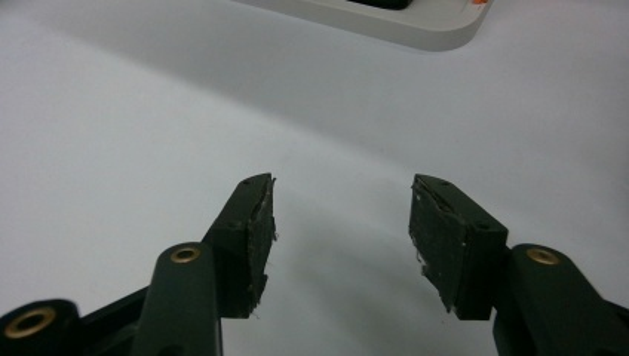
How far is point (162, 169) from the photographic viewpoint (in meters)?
0.150

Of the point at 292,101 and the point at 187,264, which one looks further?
the point at 292,101

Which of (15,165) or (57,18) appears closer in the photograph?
(15,165)

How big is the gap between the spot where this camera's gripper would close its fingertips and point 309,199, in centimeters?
2.4

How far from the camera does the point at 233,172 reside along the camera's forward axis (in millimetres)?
145

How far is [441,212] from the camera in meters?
0.078

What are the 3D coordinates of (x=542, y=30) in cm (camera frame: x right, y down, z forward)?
(12.1, -7.8, 17.0)

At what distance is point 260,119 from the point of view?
0.160 meters

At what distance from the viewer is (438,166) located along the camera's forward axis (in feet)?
0.442

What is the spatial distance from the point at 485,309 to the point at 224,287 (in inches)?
2.29

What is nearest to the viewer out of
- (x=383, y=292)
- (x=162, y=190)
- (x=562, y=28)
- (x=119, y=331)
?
(x=119, y=331)

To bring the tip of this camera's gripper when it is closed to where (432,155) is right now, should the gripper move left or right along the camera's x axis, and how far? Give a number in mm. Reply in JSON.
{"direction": "right", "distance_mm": 42}

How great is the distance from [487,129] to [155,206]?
0.149m

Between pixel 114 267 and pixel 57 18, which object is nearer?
pixel 114 267

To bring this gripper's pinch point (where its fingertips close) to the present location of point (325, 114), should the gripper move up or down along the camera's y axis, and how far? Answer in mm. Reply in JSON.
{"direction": "up", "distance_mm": 37}

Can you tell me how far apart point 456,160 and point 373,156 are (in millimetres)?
34

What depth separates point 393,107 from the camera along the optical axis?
15.4 centimetres

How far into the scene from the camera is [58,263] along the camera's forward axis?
13.1 centimetres

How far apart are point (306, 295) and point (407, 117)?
0.299ft

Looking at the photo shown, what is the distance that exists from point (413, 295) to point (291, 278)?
1.69 inches

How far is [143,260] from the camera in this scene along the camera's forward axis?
0.419ft

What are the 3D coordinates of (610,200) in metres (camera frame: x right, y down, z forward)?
(0.110, 0.009, 0.119)

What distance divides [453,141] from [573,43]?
3.57 inches

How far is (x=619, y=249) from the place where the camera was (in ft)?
0.359

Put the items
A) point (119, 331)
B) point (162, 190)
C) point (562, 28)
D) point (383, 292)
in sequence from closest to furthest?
1. point (119, 331)
2. point (383, 292)
3. point (162, 190)
4. point (562, 28)

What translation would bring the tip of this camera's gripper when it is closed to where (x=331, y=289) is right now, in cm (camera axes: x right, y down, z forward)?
(-0.3, 3.3, 0.1)

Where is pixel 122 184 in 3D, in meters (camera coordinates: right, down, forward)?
(-0.089, 0.003, 0.149)
